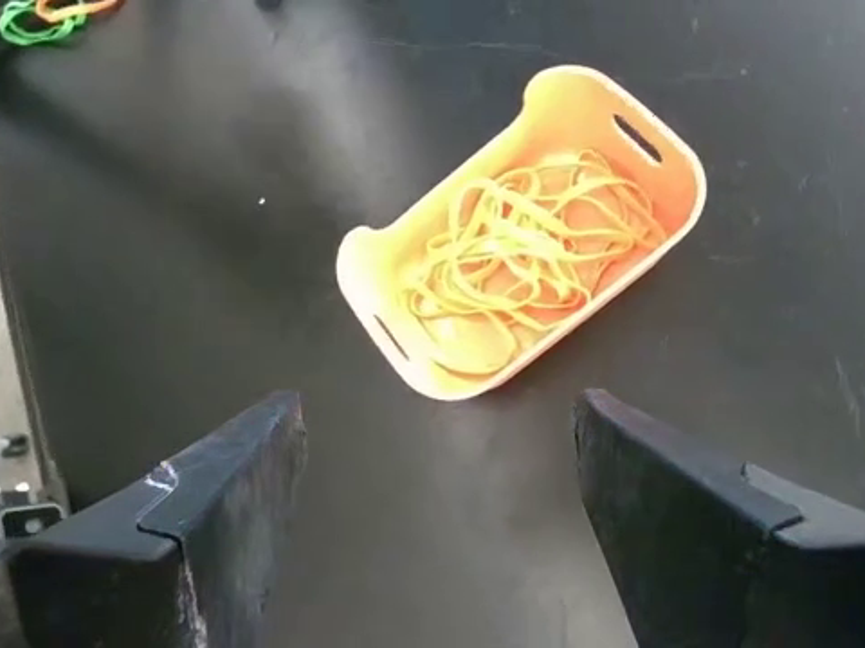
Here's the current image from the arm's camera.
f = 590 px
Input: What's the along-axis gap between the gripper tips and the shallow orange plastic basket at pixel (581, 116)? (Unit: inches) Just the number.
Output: 9
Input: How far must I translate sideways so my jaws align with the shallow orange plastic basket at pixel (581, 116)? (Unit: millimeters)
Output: 86 right
